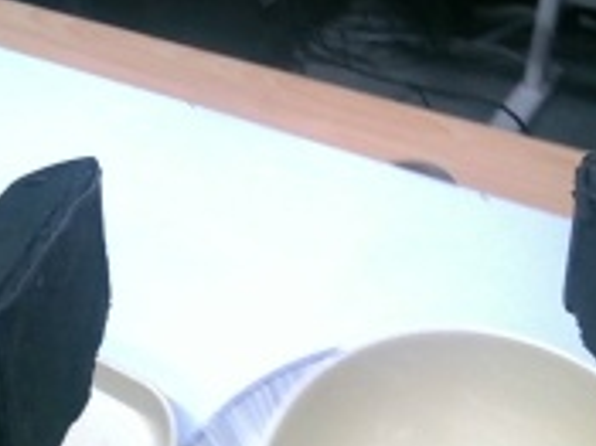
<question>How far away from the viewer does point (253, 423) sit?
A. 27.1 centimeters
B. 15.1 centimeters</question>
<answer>A. 27.1 centimeters</answer>
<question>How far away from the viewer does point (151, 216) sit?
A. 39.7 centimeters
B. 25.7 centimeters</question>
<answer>A. 39.7 centimeters</answer>
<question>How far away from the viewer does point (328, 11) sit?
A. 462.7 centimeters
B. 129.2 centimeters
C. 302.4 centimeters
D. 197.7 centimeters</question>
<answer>D. 197.7 centimeters</answer>
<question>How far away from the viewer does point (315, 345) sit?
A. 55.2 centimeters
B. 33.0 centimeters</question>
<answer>B. 33.0 centimeters</answer>
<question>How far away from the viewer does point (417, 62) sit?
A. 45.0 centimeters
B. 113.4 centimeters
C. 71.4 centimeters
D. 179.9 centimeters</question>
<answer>D. 179.9 centimeters</answer>
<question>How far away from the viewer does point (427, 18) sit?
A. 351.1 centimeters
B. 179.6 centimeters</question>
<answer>B. 179.6 centimeters</answer>
